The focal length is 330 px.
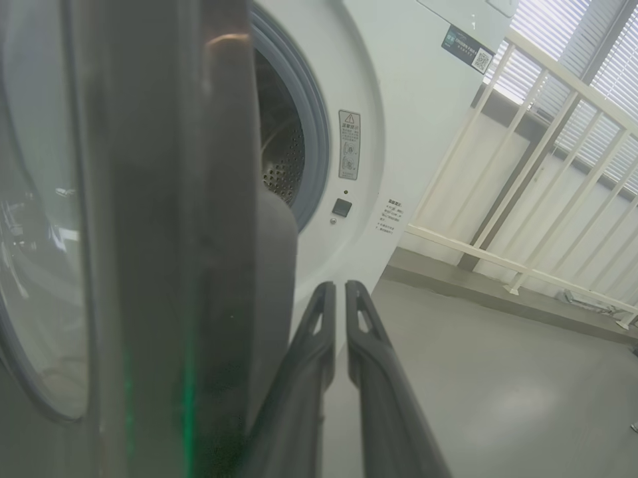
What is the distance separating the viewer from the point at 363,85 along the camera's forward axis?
0.379 meters

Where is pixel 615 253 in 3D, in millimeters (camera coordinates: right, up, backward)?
(1660, -80, -1642)

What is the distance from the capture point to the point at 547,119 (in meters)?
1.362

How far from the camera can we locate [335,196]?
43.7cm

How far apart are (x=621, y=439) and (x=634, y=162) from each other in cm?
126.4

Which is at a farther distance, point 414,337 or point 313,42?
point 414,337

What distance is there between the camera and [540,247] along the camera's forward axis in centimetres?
159.2

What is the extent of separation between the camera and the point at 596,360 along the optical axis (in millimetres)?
1483

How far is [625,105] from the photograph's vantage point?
1.422 meters

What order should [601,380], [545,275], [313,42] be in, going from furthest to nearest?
1. [545,275]
2. [601,380]
3. [313,42]

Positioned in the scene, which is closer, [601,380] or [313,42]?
[313,42]

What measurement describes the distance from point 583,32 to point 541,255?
1037 mm

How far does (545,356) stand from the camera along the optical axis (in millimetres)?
1327

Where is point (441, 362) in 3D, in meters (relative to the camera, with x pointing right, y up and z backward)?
(0.401, -0.407, -1.014)

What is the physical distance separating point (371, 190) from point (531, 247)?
62.43 inches

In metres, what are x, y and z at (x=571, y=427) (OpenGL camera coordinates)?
(0.830, -0.623, -0.947)

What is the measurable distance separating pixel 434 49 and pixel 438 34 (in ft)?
0.051

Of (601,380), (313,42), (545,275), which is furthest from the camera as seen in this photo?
(545,275)

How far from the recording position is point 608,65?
4.427 ft

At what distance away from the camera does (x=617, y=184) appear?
1.469 m

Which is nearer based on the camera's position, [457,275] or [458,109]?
[458,109]

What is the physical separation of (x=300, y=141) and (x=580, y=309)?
7.250 ft

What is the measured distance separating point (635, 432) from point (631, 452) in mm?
168
